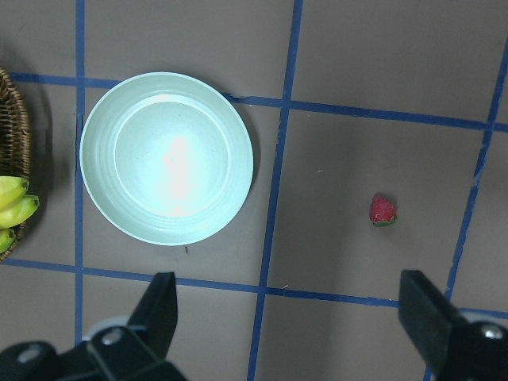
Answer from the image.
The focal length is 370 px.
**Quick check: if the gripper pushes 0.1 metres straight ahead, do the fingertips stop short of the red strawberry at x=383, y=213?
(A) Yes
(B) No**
A

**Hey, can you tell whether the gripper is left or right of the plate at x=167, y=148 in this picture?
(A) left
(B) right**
B

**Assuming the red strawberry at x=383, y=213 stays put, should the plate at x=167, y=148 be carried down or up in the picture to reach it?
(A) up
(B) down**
B

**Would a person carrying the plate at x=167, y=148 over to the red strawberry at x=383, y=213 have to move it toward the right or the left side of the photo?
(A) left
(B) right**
B

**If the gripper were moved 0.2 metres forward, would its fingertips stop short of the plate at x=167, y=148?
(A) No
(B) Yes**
B

